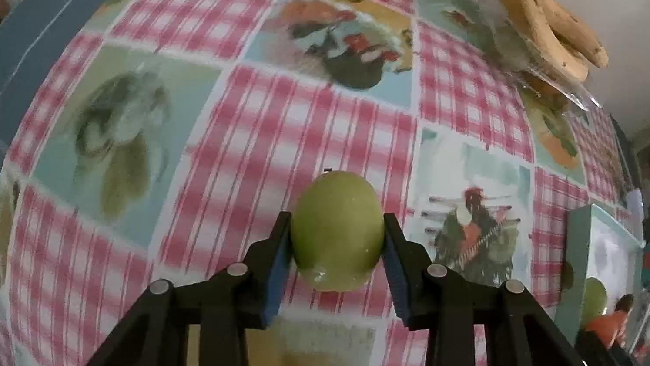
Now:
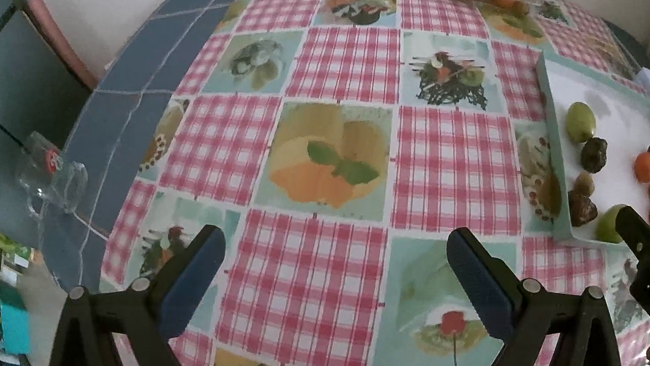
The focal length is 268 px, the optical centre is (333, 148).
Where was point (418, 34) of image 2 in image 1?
[445, 139]
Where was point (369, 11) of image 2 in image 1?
[364, 53]
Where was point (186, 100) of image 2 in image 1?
[17, 184]
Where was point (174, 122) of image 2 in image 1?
[5, 225]
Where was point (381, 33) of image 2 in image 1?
[382, 121]
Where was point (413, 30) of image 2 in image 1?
[438, 127]
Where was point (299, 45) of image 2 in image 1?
[205, 108]
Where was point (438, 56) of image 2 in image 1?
[468, 198]
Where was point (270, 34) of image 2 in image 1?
[159, 59]
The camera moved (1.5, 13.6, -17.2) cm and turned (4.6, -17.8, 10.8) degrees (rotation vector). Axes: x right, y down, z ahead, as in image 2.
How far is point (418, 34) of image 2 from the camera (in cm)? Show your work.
In image 1: (445, 139)
Lens distortion: too large to triangulate
Estimated depth ≈ 31.6 cm
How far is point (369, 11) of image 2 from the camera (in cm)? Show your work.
In image 1: (364, 53)
Lens distortion: too large to triangulate
Estimated depth ≈ 35.0 cm
